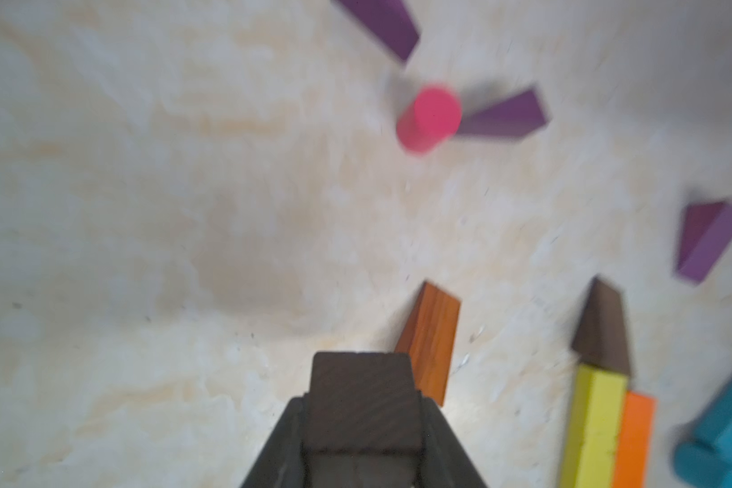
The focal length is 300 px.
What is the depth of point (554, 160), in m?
0.223
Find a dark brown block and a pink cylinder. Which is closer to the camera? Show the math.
Dark brown block: at (600, 343), depth ≈ 20.1 cm
Pink cylinder: at (427, 124), depth ≈ 17.0 cm
Comparison: 17.0 < 20.1
Closer: pink cylinder
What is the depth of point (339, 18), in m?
0.193
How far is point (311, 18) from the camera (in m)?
0.189
